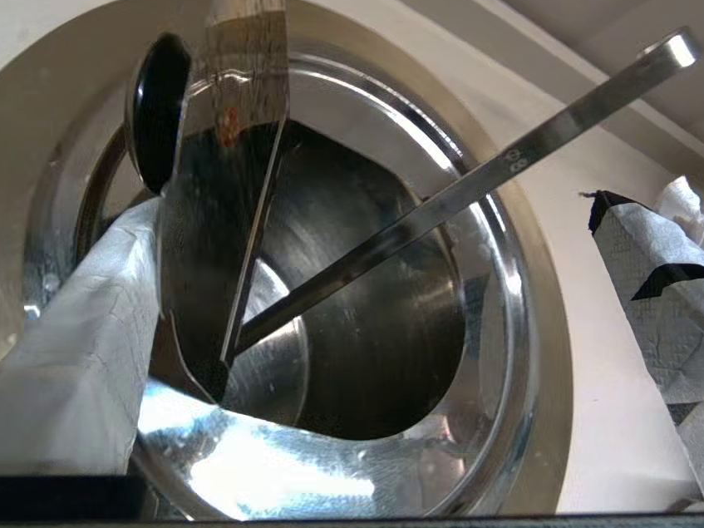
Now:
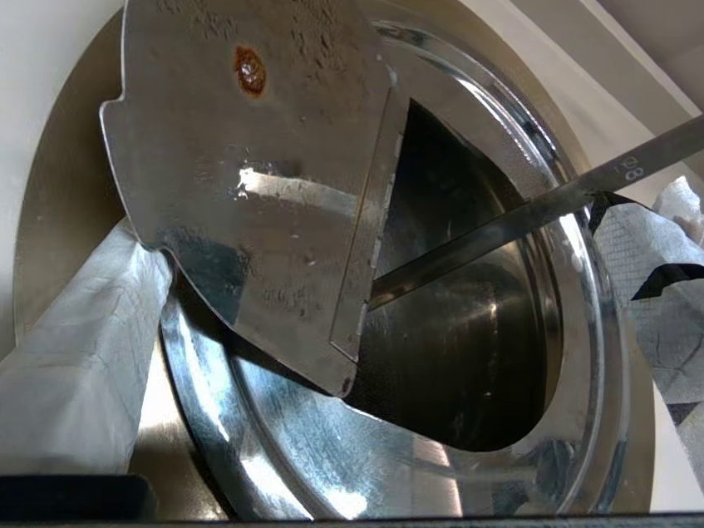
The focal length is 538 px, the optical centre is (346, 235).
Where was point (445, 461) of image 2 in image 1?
[328, 452]
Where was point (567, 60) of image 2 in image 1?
[477, 55]
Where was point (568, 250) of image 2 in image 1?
[474, 241]
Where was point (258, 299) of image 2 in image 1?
hidden
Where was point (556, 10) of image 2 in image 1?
[455, 11]
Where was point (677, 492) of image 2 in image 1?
[603, 458]
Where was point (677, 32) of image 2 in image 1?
[581, 17]
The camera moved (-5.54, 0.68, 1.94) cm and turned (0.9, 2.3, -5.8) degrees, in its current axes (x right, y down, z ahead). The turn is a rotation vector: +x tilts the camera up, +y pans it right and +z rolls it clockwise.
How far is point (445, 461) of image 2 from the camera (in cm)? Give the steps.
Same point in image 1: (328, 452)
Lens distortion: small
With the camera's turn undone = (328, 452) rotated by (-0.9, -2.3, 5.8) degrees = (284, 458)
Parallax in x = 284 - 445 = -161 px
Pixels from centre = 284 - 346 = -62 px
Depth = (focal length * move right - pixels from centre * move ahead) / parallax = (538 * (-5.54) - (-62) * 1.94) / (-161) = (-2980.52 - (-120.28)) / (-161) = -2860.24 / (-161) = 17.8 cm
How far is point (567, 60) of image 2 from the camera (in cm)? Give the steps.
Same point in image 1: (477, 55)
Lens distortion: small
With the camera's turn undone = (477, 55) rotated by (-0.9, -2.3, 5.8) degrees = (471, 79)
Parallax in x = 471 - 567 = -96 px
Pixels from centre = 471 - 346 = 125 px
Depth = (focal length * move right - pixels from centre * move ahead) / parallax = (538 * (-5.54) - 125 * 1.94) / (-96) = (-2980.52 - 242.5) / (-96) = -3223.02 / (-96) = 33.6 cm
